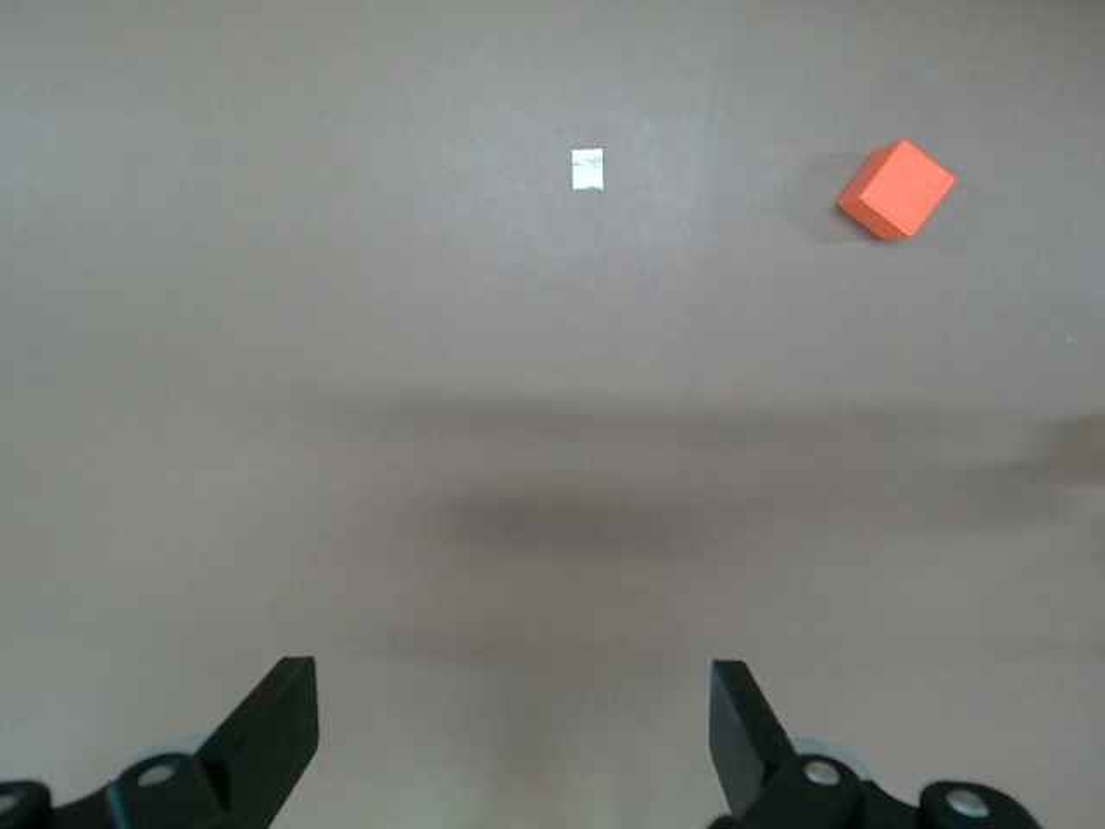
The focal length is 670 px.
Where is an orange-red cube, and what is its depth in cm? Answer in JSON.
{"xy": [900, 185], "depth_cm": 47.1}
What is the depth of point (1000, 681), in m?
0.61
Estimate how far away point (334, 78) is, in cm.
50.9
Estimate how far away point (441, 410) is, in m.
0.57
